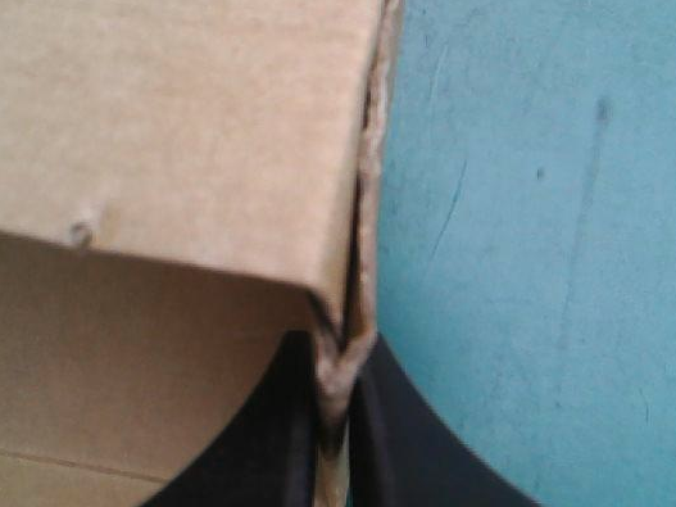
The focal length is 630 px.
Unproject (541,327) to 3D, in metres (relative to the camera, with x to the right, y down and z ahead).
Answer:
(0.085, 0.031, 0.270)

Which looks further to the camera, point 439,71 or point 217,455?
point 439,71

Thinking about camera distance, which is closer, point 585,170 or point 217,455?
point 217,455

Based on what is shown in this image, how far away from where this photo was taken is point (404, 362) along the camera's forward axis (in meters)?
0.27

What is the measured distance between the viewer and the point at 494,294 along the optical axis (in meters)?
0.27

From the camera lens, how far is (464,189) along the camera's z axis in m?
0.27

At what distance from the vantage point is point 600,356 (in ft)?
0.88

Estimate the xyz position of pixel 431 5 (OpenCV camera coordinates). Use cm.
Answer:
(4.2, -11.1, 27.8)

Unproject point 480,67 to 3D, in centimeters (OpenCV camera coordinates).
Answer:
(6.3, -8.2, 27.6)

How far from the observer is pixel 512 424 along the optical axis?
269mm

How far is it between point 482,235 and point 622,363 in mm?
76

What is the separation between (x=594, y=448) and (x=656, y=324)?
0.186ft

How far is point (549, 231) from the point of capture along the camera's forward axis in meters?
0.27

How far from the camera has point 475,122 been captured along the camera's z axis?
0.902ft

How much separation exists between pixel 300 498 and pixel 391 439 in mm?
16

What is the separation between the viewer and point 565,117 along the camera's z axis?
27.3cm

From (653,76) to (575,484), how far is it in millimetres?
173

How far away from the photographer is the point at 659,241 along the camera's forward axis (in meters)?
0.27

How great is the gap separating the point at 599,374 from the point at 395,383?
19.7 cm

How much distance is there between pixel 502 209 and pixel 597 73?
0.07 meters
